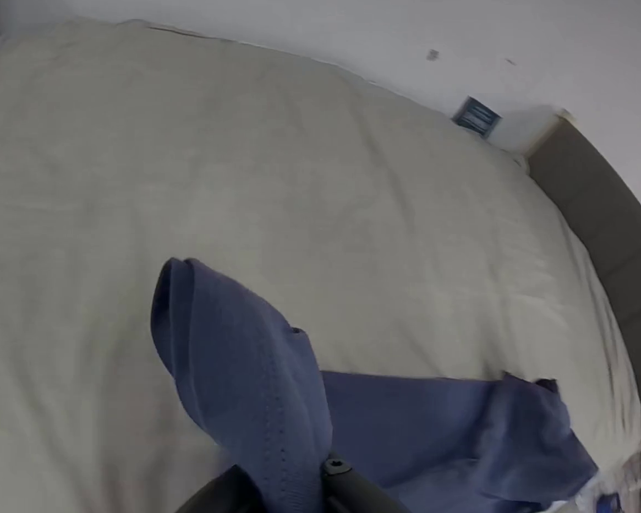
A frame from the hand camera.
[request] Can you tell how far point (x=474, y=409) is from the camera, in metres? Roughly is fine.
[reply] 0.29 m or so.
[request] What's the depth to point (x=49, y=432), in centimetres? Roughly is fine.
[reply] The depth is 14 cm.
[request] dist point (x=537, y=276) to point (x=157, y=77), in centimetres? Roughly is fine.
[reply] 85 cm or so.
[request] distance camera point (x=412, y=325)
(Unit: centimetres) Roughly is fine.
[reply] Somewhere near 35 cm.
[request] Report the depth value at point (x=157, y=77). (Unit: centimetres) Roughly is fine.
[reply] 47 cm, roughly.
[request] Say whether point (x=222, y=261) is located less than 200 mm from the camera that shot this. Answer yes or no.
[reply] No.
